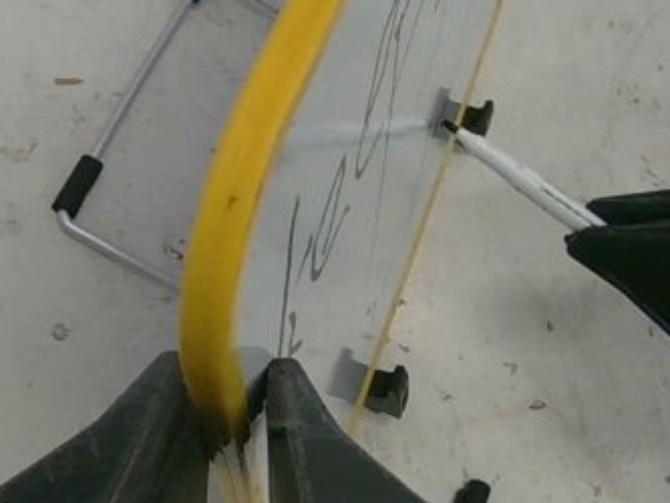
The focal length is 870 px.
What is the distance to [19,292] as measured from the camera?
0.332 m

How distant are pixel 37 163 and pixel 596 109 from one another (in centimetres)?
34.2

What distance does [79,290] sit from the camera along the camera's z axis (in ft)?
1.129

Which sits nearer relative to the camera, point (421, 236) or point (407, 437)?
point (407, 437)

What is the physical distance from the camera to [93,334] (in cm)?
34.2

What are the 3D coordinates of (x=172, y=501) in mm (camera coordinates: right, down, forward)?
(-19, 29, 100)

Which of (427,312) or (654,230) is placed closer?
(654,230)

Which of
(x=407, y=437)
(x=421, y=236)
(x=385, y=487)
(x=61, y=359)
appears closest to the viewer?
(x=385, y=487)

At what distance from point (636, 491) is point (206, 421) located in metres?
0.402

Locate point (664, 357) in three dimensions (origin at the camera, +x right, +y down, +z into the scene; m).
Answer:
(0.186, 0.060, 0.510)

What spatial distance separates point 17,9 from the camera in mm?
367

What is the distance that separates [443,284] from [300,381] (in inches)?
12.66

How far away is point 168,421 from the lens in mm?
107

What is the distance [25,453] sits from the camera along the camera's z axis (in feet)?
1.034

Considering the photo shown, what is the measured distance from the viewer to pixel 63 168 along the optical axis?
356 millimetres

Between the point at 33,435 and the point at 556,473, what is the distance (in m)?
0.260

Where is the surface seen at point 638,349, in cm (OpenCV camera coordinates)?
(16.8, 5.5, 50.0)

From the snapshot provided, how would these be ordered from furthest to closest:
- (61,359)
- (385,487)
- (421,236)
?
(421,236) > (61,359) > (385,487)

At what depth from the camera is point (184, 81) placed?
0.399m

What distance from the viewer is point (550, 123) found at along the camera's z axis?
0.517 meters

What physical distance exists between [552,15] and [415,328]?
239 millimetres

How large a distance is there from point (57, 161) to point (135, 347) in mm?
84
